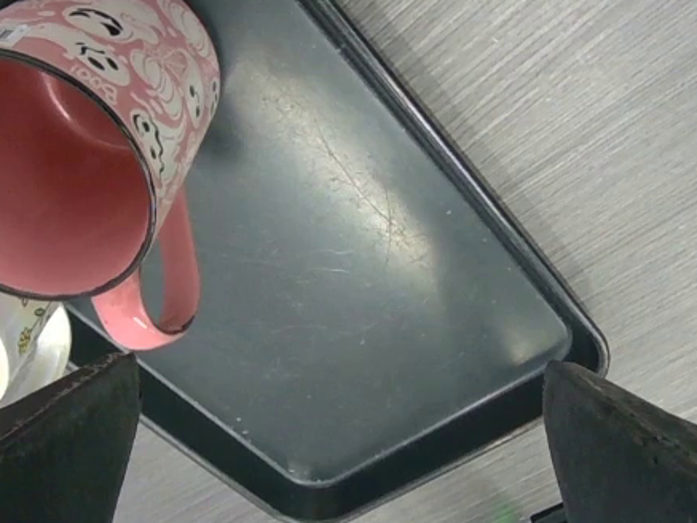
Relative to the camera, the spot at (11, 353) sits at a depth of 0.25m.
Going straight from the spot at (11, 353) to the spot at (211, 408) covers 0.19m.
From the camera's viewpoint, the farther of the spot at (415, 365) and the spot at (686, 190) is the spot at (415, 365).
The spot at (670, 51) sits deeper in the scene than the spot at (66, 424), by 0.19m.
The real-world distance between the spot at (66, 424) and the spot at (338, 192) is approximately 0.25m.
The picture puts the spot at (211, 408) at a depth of 0.43m.
